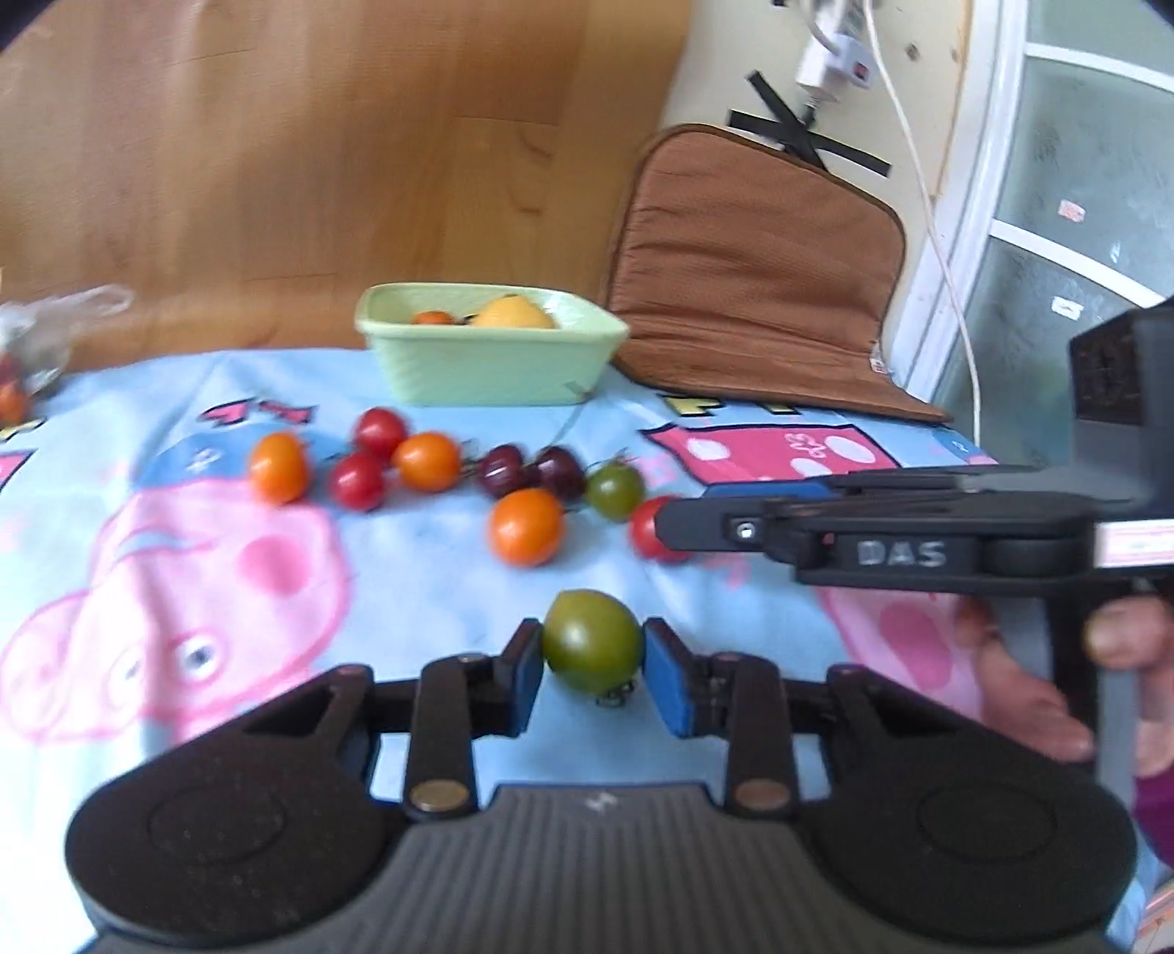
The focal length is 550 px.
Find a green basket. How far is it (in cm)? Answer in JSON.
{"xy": [450, 365], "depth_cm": 30.3}
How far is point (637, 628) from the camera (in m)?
0.15
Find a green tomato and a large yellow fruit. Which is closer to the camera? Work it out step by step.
Green tomato: at (593, 641), depth ≈ 14.0 cm
Large yellow fruit: at (511, 310), depth ≈ 32.3 cm
Depths: 14.0 < 32.3
Answer: green tomato
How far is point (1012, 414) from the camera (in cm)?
52.6
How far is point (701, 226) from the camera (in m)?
0.47
